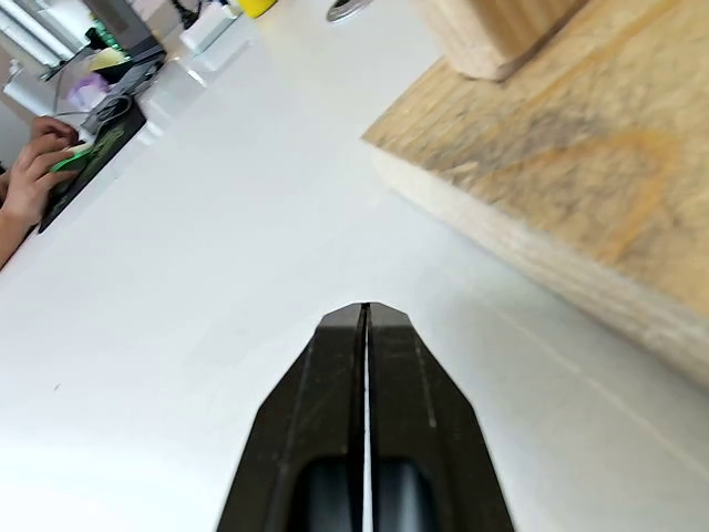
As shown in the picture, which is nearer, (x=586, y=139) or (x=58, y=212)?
(x=586, y=139)

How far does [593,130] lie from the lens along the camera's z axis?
66 millimetres

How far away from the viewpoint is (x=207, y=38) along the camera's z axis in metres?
0.522

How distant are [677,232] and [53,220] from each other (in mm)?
675

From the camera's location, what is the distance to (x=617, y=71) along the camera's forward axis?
0.069 metres

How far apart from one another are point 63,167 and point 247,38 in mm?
361

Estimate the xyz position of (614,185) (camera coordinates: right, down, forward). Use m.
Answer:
(0.044, -0.018, 0.058)

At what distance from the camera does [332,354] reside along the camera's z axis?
0.069 meters

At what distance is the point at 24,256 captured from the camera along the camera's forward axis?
0.478 meters

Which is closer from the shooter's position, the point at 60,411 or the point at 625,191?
the point at 625,191

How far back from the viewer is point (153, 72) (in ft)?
2.250

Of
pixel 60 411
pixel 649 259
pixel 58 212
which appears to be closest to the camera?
pixel 649 259

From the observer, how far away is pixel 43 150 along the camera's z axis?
520mm

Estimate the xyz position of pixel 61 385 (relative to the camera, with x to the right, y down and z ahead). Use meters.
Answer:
(-0.179, 0.057, 0.199)

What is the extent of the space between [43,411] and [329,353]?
0.740 feet

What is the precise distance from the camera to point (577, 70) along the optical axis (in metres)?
0.076

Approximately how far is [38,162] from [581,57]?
2.302ft

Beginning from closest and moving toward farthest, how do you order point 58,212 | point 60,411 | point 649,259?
point 649,259 < point 60,411 < point 58,212

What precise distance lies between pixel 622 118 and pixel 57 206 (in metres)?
0.689

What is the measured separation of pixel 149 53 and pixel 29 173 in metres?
0.460

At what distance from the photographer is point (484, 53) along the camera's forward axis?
0.085m

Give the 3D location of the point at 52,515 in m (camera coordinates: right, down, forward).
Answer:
(-0.135, 0.098, 0.142)

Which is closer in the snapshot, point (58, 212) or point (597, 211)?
point (597, 211)
